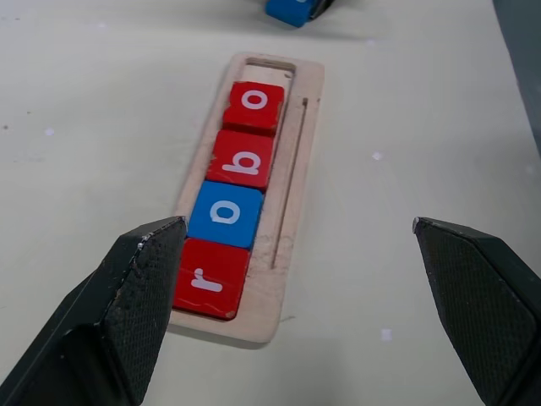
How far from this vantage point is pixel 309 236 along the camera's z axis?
0.160 meters

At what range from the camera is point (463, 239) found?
77mm

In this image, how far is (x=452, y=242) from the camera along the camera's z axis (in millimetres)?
81

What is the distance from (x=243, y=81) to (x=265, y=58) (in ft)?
0.073

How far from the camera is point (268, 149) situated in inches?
6.80

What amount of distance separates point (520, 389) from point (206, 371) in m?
0.107

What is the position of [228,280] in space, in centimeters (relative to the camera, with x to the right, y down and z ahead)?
(-1.8, 3.3, 14.4)

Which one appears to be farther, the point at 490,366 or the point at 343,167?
the point at 343,167

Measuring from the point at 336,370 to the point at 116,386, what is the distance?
0.311 feet

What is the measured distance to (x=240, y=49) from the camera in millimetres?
212

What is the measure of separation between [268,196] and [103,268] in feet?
0.340

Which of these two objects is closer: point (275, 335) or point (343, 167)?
point (275, 335)

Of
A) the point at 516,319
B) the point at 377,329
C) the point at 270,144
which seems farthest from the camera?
the point at 270,144

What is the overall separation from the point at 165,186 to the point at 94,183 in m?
0.036

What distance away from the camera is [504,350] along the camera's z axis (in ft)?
0.206

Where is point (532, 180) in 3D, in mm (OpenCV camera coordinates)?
(141, -13, 177)

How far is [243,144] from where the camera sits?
0.174 metres

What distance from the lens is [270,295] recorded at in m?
0.146

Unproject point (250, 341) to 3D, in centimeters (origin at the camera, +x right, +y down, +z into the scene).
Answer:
(-0.8, 5.7, 13.9)

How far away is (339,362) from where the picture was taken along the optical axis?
0.443ft

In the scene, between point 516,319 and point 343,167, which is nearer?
point 516,319

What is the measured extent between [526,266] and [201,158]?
14.3cm

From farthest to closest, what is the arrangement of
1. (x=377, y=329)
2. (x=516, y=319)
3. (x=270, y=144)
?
1. (x=270, y=144)
2. (x=377, y=329)
3. (x=516, y=319)
